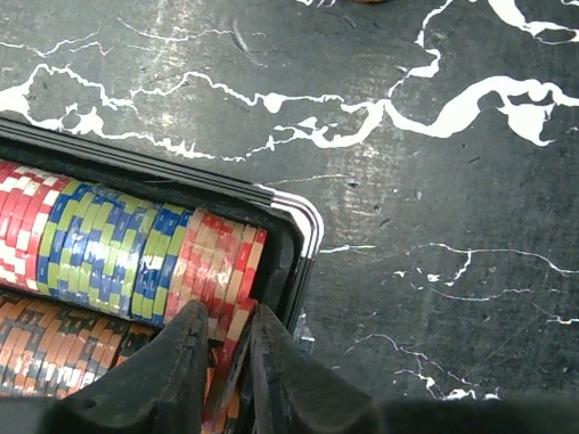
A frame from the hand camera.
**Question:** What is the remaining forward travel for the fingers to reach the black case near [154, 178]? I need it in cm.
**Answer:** 3.6cm

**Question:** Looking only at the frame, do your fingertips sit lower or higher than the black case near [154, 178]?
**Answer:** lower

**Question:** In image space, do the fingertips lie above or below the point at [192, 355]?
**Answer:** above

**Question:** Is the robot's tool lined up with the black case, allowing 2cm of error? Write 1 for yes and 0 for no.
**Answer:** 0

